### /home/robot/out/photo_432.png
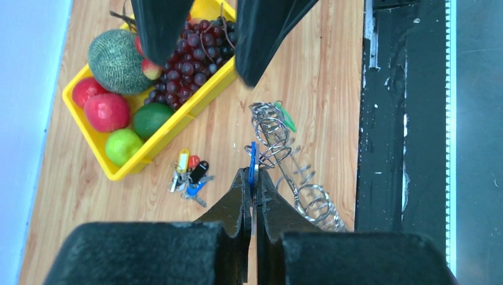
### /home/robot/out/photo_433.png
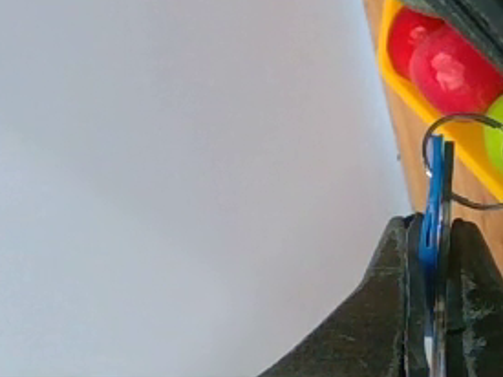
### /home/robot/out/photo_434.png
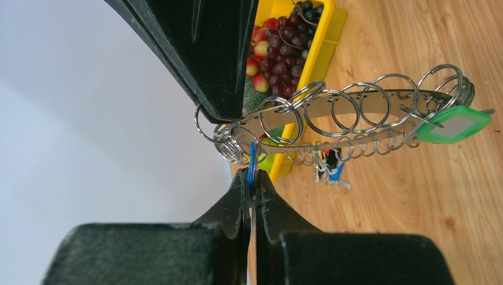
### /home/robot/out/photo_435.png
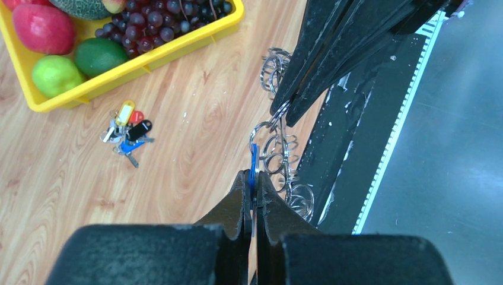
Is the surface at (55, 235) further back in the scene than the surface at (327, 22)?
Yes.

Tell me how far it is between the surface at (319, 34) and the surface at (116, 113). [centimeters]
About 43.7 centimetres.

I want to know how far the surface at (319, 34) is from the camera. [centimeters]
About 10.5 centimetres.

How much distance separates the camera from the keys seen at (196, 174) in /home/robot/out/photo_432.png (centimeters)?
About 47.4 centimetres.

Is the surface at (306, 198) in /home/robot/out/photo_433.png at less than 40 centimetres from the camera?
No.

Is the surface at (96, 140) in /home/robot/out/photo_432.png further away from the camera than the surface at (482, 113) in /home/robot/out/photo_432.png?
Yes.

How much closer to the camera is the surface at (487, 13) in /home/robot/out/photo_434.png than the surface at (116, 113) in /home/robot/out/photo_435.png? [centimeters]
16.3 centimetres.

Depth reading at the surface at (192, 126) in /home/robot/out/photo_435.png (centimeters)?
About 44.2 centimetres.

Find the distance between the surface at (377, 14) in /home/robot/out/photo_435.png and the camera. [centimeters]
About 9.5 centimetres.

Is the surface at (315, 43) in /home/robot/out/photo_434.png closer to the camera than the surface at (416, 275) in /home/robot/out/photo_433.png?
No.

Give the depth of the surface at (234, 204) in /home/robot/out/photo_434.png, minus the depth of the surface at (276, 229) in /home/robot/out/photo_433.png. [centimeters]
-72.4 centimetres.

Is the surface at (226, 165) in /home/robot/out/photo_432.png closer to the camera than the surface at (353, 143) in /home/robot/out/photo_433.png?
Yes.

